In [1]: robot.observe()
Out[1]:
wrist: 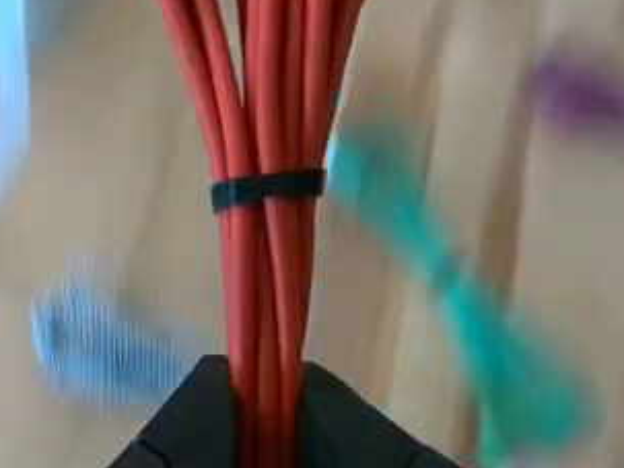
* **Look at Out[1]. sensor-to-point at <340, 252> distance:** 295 mm
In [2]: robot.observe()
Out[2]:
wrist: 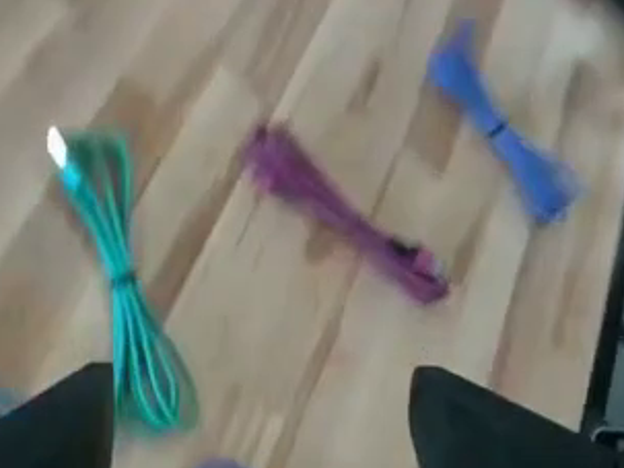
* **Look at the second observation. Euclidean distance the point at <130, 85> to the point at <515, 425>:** 329 mm
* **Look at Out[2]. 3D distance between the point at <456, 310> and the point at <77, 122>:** 278 mm
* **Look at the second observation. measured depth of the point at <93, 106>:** 352 mm
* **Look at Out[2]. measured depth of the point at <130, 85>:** 368 mm
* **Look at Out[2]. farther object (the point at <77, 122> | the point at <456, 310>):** the point at <456, 310>
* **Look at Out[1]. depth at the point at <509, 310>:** 299 mm
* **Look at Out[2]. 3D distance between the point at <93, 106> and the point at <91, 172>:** 45 mm
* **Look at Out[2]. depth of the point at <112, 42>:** 369 mm
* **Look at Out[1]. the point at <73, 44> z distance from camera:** 316 mm
